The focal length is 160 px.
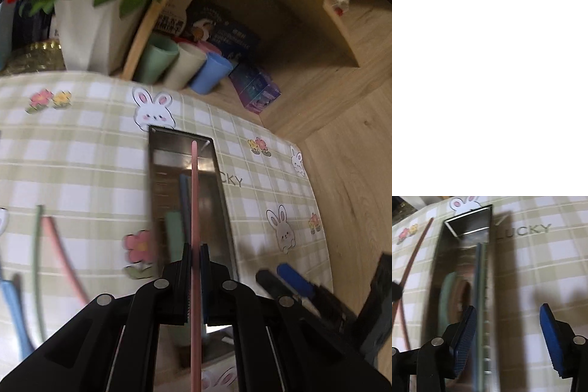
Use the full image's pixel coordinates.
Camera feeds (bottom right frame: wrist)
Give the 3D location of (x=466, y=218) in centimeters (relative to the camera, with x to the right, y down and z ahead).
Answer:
(-4.3, -12.7, 25.8)

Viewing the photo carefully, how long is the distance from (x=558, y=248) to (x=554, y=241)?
15 mm

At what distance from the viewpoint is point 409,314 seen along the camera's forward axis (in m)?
0.26

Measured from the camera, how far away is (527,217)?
0.25m

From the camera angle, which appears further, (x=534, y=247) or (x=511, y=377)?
(x=534, y=247)

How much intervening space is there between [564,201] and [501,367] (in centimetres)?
28.7

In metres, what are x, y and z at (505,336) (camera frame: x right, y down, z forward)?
(0.017, 0.050, 0.188)

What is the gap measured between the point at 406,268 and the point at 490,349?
0.26 meters

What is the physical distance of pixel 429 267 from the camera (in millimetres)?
286

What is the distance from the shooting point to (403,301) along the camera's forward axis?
278mm

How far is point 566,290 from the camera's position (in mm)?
182

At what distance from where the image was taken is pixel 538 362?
0.16m

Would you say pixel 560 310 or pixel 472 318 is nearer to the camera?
pixel 472 318

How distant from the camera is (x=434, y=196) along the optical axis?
0.38 m

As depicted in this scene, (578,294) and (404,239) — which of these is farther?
(404,239)

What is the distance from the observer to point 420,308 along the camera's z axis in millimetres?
255

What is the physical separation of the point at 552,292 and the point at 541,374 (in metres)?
0.10
